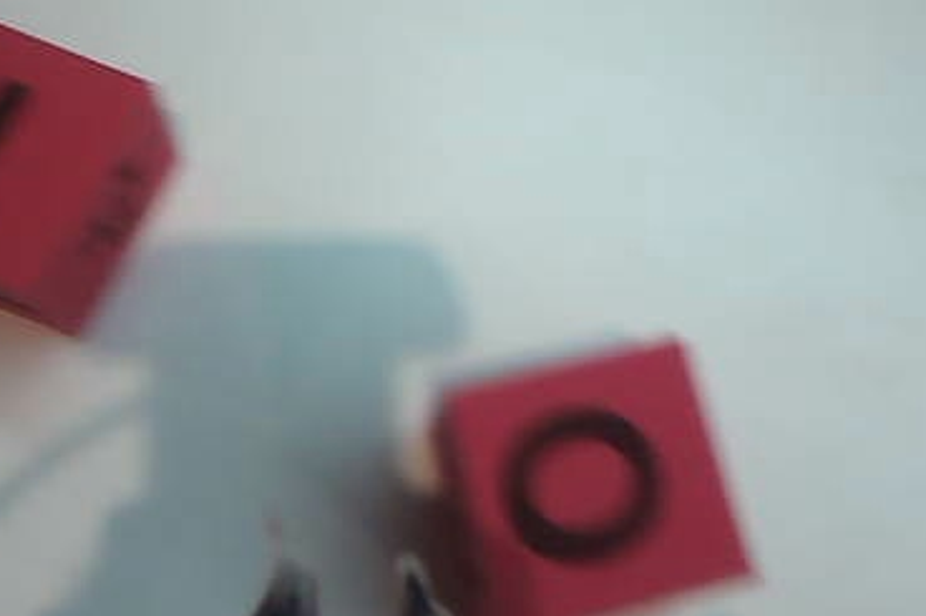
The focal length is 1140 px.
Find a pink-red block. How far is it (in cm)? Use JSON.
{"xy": [590, 509], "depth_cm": 21.7}
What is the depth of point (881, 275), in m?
0.29
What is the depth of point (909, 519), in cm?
27.4
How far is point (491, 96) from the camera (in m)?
0.30
